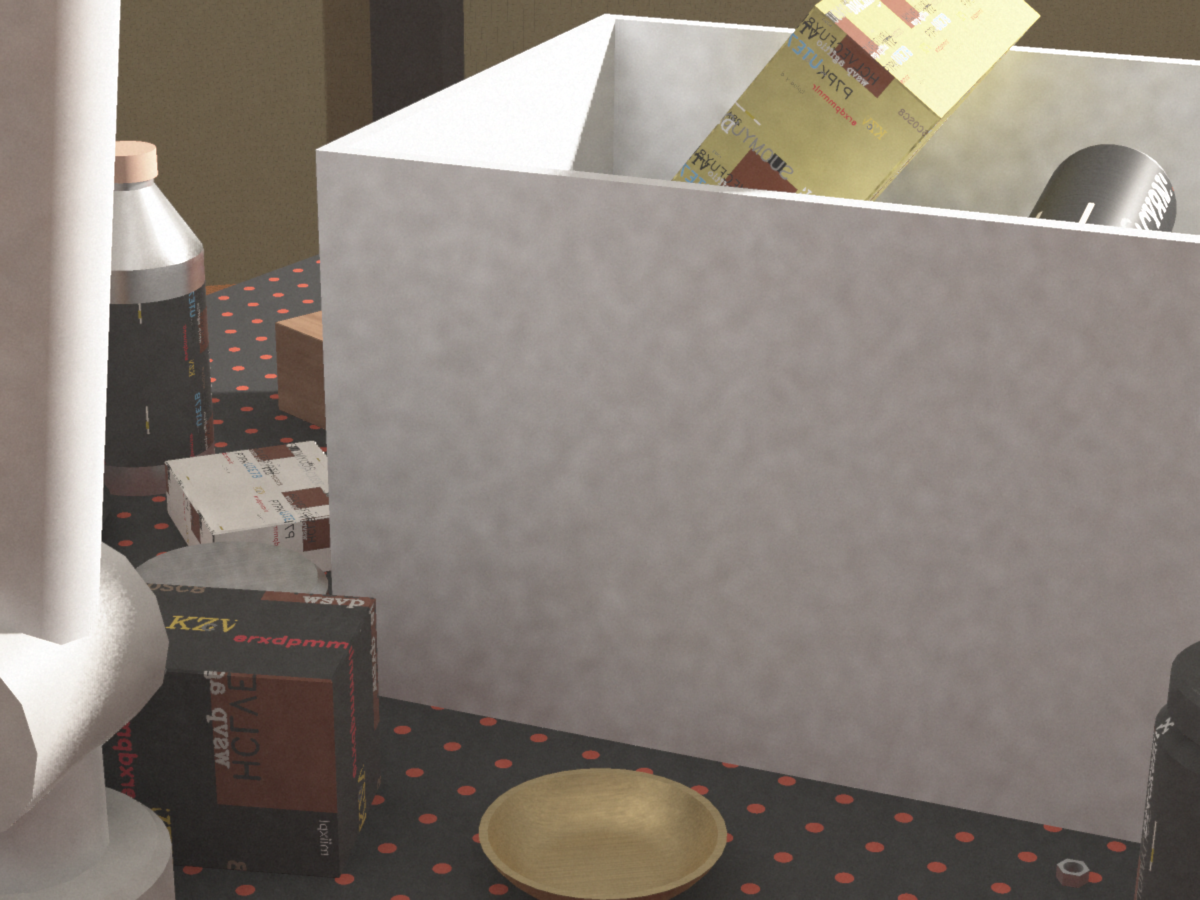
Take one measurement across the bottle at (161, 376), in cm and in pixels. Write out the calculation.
Real size ~ 14.2 cm
Edges: (157, 494), (168, 201)
Size in the image = sqrt((168 - 157)**2 + (494 - 201)**2) = 293 px
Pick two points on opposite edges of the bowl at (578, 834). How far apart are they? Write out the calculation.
Real size ~ 8.4 cm
Edges: (479, 834), (726, 834)
Size in the image = 726 - 479 = 247 px
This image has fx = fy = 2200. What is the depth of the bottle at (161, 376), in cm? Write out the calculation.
Distance = focal length * real size / size in the image = 2200 * 14.2 / 293 = 106.6 cm
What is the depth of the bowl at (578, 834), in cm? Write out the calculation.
Distance = focal length * real size / size in the image = 2200 * 8.4 / 247 = 74.8 cm
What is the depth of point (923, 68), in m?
0.80
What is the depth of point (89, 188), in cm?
60.4
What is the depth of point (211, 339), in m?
1.29
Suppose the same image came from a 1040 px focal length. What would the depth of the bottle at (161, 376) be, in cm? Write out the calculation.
Distance = focal length * real size / size in the image = 1040 * 14.2 / 293 = 50.4 cm
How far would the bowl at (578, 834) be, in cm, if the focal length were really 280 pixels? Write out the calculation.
Distance = focal length * real size / size in the image = 280 * 8.4 / 247 = 9.5 cm
